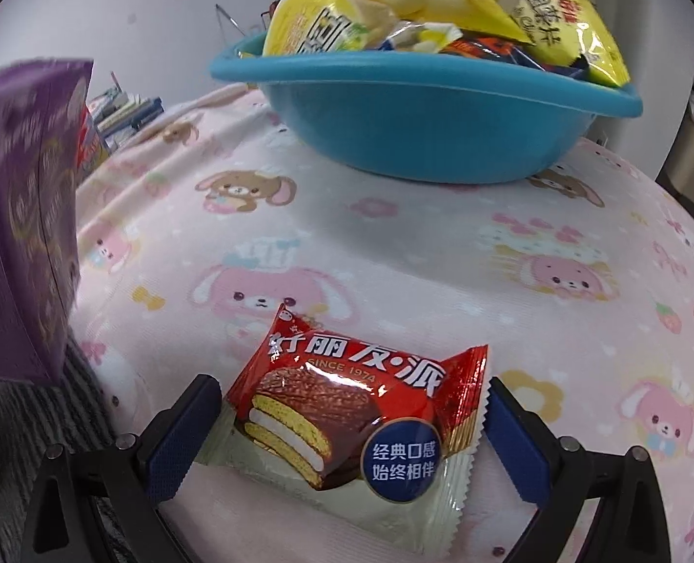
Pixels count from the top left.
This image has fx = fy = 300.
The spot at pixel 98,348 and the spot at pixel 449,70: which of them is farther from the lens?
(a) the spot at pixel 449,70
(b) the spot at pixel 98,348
(b) the spot at pixel 98,348
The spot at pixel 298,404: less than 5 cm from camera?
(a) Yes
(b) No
(b) No
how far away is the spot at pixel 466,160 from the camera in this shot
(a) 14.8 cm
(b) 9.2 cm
(a) 14.8 cm
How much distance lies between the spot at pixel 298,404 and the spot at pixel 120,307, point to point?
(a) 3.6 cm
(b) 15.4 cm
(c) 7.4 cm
(b) 15.4 cm
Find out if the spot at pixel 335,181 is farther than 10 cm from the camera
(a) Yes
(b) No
(a) Yes
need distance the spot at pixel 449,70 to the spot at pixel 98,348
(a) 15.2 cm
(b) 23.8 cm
(b) 23.8 cm
